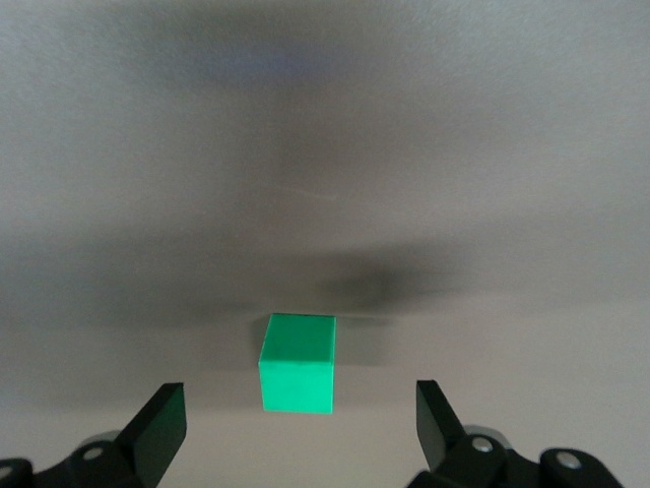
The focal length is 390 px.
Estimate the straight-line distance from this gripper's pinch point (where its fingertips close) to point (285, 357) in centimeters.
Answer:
2.7

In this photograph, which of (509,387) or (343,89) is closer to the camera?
(343,89)

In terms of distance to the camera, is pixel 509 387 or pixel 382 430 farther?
pixel 382 430

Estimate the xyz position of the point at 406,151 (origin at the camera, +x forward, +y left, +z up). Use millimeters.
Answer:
(164, -33, 39)

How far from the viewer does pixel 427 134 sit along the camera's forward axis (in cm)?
16.0

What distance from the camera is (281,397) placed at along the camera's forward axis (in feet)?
0.64

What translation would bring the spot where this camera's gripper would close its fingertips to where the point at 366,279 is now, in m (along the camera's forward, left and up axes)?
(0.035, -0.030, 0.043)

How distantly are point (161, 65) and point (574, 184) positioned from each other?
17.7cm

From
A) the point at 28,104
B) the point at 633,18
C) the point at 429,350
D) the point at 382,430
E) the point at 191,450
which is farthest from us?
the point at 191,450

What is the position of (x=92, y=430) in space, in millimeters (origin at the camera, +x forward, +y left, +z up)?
(278, 168, -132)

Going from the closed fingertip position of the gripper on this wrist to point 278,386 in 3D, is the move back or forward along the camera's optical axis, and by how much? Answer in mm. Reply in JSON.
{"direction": "forward", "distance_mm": 29}

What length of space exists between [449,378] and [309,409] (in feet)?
0.29

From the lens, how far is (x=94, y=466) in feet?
0.32

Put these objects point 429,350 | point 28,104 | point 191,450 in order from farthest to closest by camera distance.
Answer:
point 191,450, point 429,350, point 28,104

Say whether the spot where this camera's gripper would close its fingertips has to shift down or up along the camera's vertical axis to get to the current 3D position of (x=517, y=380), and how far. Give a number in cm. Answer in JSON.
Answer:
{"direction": "down", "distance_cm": 2.0}

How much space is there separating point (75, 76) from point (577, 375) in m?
0.29

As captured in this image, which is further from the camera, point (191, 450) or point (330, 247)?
point (191, 450)

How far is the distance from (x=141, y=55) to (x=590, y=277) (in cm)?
22.3

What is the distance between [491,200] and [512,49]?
6.0cm

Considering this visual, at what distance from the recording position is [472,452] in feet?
0.33

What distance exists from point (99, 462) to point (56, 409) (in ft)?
0.72

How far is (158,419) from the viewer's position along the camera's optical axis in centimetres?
12.5

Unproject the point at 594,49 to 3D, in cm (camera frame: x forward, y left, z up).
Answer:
(14.1, -9.7, 7.1)

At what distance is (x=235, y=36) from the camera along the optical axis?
0.14 m

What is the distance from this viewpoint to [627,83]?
14.6 cm

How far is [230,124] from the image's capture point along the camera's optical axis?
16.2 centimetres

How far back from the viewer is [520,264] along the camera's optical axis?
18.9 centimetres
